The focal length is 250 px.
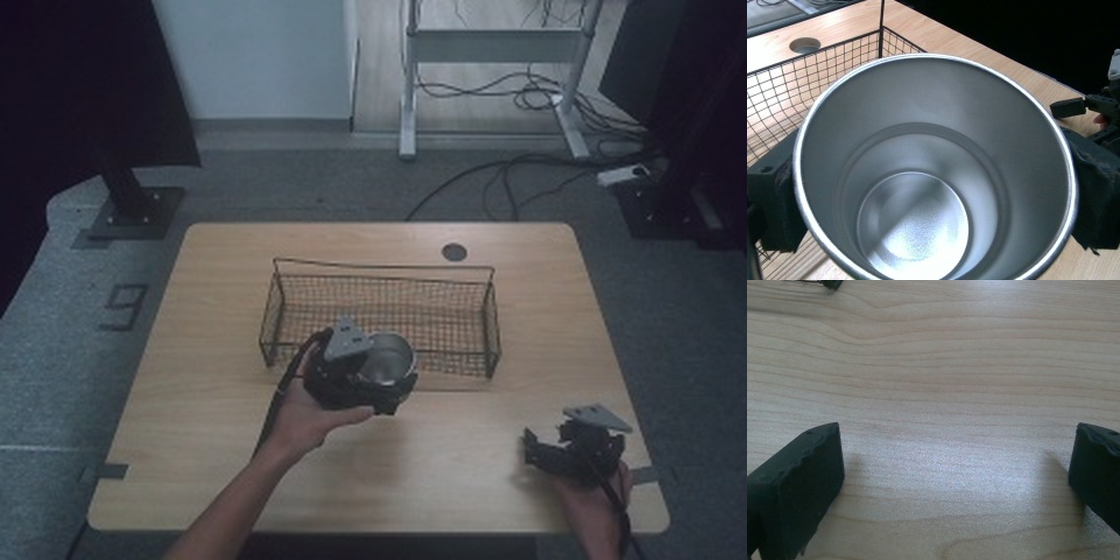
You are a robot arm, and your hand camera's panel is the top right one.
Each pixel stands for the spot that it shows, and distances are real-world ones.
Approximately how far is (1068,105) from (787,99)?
377 millimetres

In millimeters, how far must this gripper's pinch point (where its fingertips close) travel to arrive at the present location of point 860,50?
331

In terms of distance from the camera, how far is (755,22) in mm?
1505

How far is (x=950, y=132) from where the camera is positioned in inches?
4.37

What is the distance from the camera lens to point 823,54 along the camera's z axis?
39.7cm

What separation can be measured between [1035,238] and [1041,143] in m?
0.029

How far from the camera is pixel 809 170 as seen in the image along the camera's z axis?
0.065 metres

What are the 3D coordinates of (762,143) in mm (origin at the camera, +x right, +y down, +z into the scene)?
(-193, 3, 271)

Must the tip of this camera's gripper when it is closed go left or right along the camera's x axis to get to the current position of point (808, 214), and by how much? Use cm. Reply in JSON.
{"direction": "left", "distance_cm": 2.9}

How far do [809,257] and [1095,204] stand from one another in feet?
0.725

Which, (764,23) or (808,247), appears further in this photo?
(764,23)

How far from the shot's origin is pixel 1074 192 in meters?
0.068

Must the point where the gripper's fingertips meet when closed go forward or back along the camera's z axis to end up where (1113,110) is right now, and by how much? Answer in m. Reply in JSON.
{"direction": "forward", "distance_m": 0.194}

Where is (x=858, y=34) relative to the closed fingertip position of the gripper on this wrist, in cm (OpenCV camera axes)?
(-13.8, -19.4, 33.7)

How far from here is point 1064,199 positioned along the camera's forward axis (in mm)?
69

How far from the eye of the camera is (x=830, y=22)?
0.463 meters

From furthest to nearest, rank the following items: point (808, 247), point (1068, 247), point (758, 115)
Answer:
point (758, 115) → point (1068, 247) → point (808, 247)

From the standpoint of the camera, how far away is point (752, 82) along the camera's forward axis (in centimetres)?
33.3

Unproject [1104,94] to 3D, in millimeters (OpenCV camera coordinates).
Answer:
(219, -59, 340)

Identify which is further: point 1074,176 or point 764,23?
point 764,23

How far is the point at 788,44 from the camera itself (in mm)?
400

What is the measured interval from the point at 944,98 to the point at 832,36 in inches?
16.36

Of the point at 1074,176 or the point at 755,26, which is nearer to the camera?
the point at 1074,176

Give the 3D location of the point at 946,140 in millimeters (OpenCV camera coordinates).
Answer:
(6, 0, 115)

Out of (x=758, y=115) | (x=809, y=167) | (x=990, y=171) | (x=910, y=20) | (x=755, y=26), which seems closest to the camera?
(x=809, y=167)

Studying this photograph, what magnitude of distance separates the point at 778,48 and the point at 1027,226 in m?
0.453

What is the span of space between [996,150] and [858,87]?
5.7 centimetres
